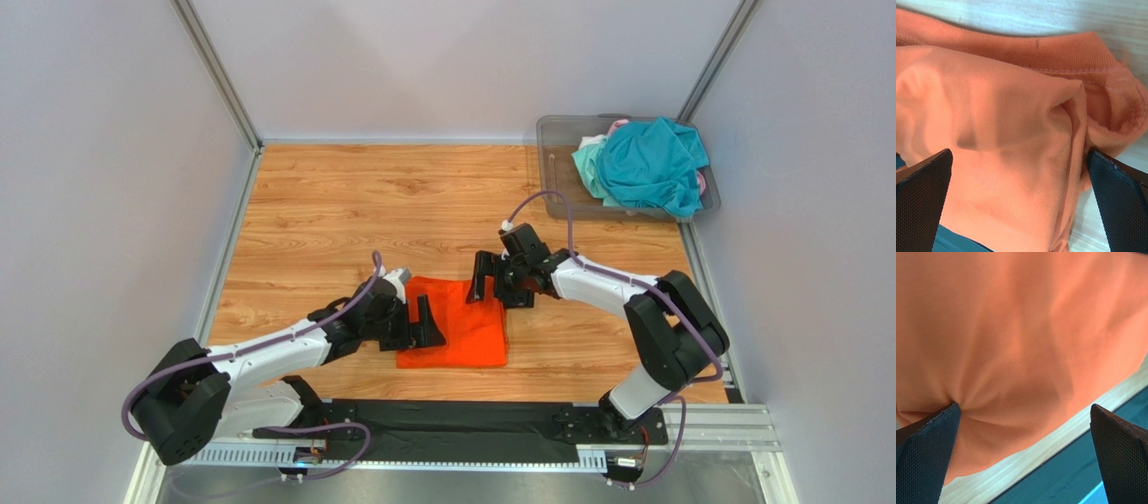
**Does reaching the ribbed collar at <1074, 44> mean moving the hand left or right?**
right

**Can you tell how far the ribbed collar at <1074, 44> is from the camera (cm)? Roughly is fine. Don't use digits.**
twelve centimetres

